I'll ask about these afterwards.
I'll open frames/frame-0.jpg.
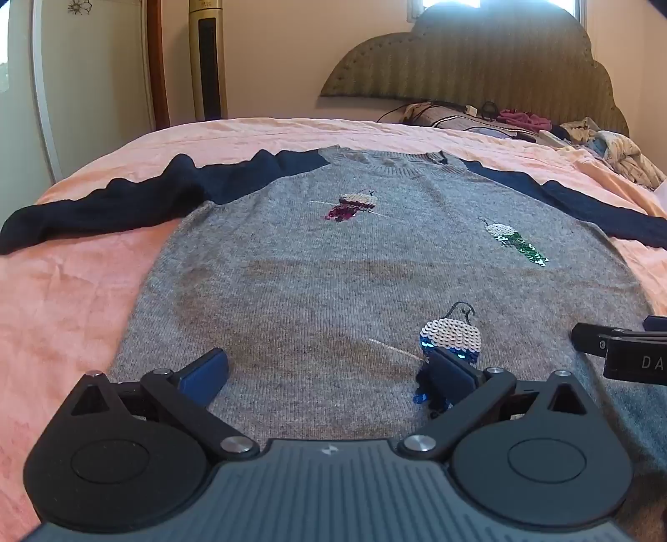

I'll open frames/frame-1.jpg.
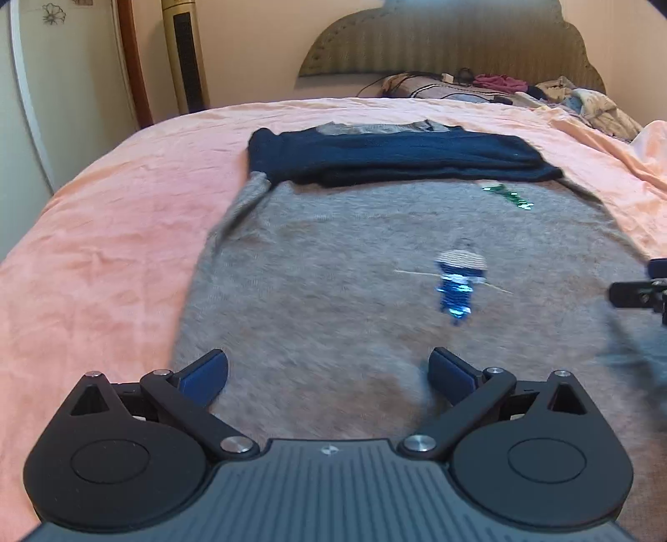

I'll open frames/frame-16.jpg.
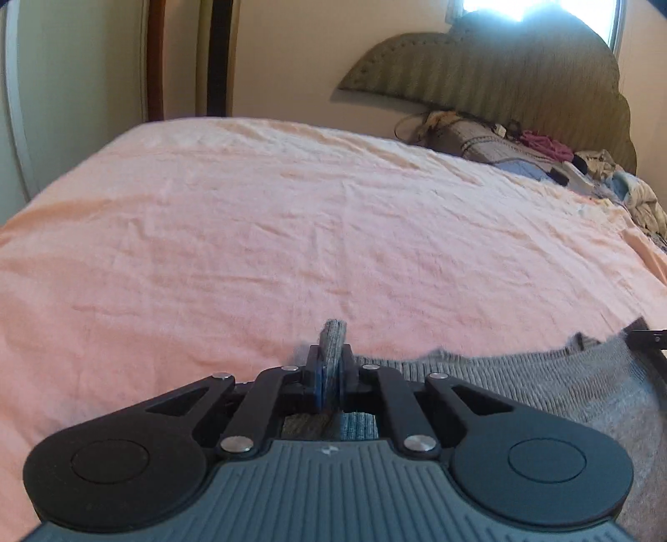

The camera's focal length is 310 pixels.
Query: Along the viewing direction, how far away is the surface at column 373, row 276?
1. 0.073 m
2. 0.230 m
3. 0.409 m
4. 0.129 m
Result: 2
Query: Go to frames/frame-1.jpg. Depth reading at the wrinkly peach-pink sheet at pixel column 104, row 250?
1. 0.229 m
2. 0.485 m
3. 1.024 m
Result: 1
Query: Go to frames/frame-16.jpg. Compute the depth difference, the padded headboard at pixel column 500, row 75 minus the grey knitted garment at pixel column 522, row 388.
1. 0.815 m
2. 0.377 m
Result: 1
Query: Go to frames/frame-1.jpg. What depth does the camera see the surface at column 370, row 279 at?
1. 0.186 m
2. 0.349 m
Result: 1
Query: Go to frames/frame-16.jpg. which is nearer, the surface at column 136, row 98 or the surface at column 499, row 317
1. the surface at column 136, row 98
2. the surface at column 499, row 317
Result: 2
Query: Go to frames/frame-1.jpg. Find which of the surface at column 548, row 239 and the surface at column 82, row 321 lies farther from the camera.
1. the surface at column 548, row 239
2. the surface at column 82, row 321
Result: 1
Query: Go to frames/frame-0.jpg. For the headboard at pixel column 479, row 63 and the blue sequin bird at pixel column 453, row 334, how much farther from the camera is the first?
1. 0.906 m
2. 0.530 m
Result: 1
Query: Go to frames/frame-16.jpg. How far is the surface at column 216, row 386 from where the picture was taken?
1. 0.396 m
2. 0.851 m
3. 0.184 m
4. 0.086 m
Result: 4
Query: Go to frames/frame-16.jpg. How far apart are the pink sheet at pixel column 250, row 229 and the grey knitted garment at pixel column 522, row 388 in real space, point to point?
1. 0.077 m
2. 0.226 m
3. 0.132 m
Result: 2
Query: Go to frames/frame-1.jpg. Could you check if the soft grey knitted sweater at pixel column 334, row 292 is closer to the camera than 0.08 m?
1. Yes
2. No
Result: 2
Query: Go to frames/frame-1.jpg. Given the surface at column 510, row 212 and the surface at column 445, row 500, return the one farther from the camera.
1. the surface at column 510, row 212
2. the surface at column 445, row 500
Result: 1
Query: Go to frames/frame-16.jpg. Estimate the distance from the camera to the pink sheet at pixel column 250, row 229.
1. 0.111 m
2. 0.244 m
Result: 2
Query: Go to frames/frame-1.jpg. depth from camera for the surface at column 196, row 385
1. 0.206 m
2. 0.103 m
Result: 2
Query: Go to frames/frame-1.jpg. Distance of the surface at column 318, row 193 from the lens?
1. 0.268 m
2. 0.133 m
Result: 1
